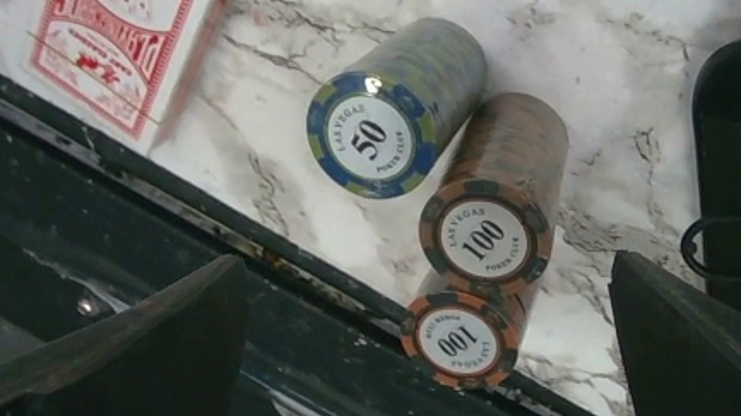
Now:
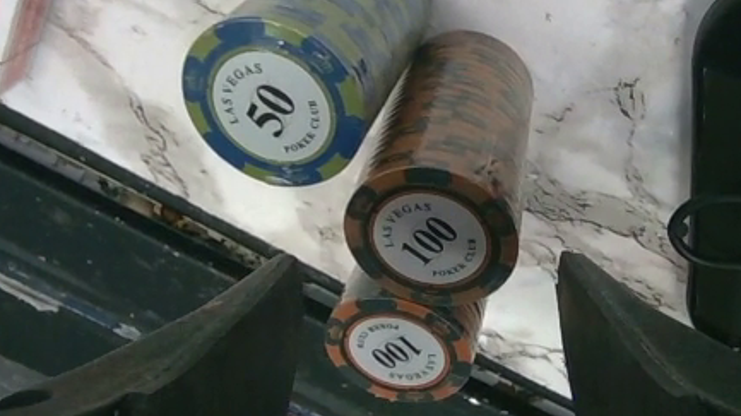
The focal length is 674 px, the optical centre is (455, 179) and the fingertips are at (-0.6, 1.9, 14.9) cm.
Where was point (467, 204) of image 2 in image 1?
[511, 209]
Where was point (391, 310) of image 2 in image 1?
[453, 303]
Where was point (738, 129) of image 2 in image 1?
[729, 161]
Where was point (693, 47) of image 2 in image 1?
[692, 99]
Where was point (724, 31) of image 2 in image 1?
[712, 84]
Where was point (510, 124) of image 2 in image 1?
[546, 157]
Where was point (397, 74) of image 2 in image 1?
[461, 122]
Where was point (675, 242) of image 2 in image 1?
[689, 261]
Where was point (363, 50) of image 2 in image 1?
[436, 96]
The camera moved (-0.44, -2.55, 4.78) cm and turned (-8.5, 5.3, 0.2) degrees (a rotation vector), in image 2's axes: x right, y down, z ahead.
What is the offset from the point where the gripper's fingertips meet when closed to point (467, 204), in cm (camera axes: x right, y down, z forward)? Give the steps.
Same point in image 1: (511, 209)
Lens distortion: small
Corrected for the turn = (511, 209) rotated by (8.5, -5.3, -0.2) degrees = (448, 109)
Shift in y = 109 - 204 = -95 px
Pixels from centre = 109 - 179 = -70 px
Depth = (focal length * move down - pixels from centre * move ahead) / shift = (674 * (-2.55) - (-70) * 4.78) / (-95) = (-1718.7 - (-334.6)) / (-95) = -1384.1 / (-95) = 14.6 cm
Right of the camera = (x - centre x) * depth / focal length = (467 - 455) * 14.6 / 674 = 0.3 cm
Down from the camera = (y - centre y) * depth / focal length = (204 - 179) * 14.6 / 674 = 0.5 cm
Offset = (right, down, depth) - fingertips = (0.3, 0.5, 14.6) - (-0.6, 1.9, 14.9) = (0.9, -1.4, -0.3) cm
Between the fingers? maybe
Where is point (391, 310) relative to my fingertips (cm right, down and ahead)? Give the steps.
Same point in image 1: (453, 303)
Lens distortion: small
Corrected for the turn = (453, 303) rotated by (8.5, -5.3, -0.2) degrees = (391, 202)
Shift in y = 202 - 310 = -108 px
Pixels from centre = 202 - 179 = 23 px
Depth = (focal length * move down - pixels from centre * move ahead) / shift = (674 * (-2.55) - 23 * 4.78) / (-108) = (-1718.7 - 109.94) / (-108) = -1828.64 / (-108) = 16.9 cm
Right of the camera = (x - centre x) * depth / focal length = (391 - 455) * 16.9 / 674 = -1.6 cm
Down from the camera = (y - centre y) * depth / focal length = (310 - 179) * 16.9 / 674 = 3.3 cm
Offset = (right, down, depth) - fingertips = (-1.6, 3.3, 16.9) - (-0.6, 1.9, 14.9) = (-1.0, 1.4, 2.0) cm
Between the fingers? no
